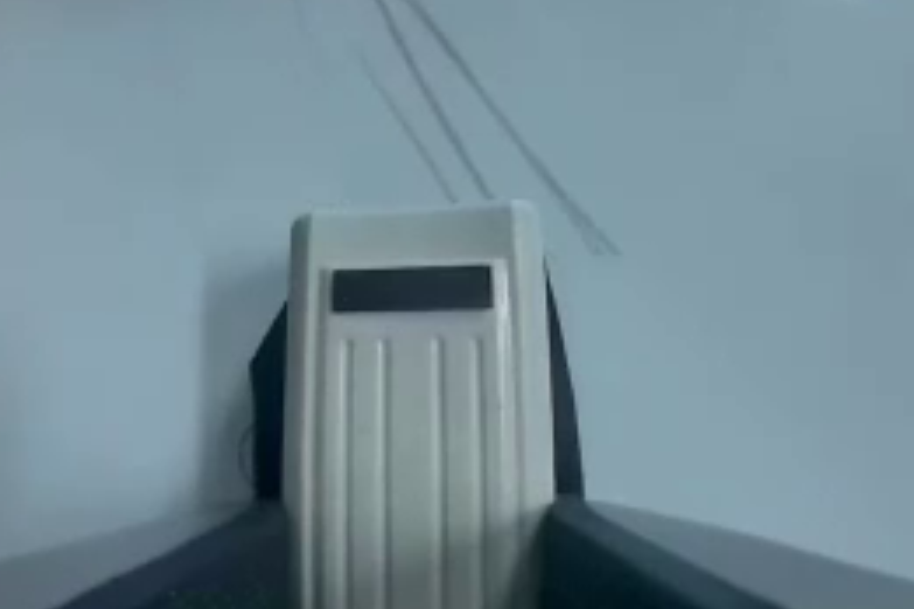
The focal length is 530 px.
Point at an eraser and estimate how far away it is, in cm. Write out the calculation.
Location: (407, 477)
Endpoints: (281, 481), (555, 481)
Span in the image = 555 − 281 = 274 px
True span ≈ 5.1 cm
Distance = focal length × true span ÷ span in the image = 530 × 5.1 ÷ 274 = 9.9 cm
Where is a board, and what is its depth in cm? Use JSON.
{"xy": [856, 274], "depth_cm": 11.5}
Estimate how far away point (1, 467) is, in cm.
14.4
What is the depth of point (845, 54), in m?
0.137
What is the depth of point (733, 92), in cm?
14.0
